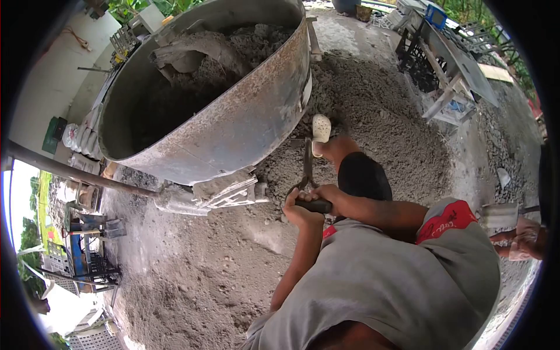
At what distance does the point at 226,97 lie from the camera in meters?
0.43

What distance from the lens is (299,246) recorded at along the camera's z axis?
1.292 feet

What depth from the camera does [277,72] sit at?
495 millimetres

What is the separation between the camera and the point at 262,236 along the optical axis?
1320 mm

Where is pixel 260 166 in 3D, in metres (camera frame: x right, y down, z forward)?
(-0.130, -0.131, 1.259)

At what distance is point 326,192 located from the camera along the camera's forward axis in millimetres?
439

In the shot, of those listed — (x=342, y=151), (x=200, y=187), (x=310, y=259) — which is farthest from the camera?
(x=200, y=187)

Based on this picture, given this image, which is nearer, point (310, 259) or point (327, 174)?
point (310, 259)

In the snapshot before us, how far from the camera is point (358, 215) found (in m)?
0.38

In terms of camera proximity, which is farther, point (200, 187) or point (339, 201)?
point (200, 187)

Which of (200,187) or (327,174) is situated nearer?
(200,187)

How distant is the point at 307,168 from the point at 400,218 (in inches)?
14.71

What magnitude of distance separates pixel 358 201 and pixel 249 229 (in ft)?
3.62

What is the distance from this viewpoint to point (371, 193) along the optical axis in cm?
49.1

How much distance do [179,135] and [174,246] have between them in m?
1.41

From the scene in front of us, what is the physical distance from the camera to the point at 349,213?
39.6cm

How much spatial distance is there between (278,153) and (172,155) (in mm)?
739

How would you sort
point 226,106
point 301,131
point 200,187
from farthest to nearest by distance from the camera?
point 301,131, point 200,187, point 226,106

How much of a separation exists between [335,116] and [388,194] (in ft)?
2.55

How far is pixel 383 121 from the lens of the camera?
34.89 inches

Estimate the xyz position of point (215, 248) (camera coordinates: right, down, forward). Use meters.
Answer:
(-0.529, 0.532, 1.372)

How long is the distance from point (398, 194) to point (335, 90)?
0.84 m

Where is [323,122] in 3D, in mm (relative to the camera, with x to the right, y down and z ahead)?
(248, -350, 937)
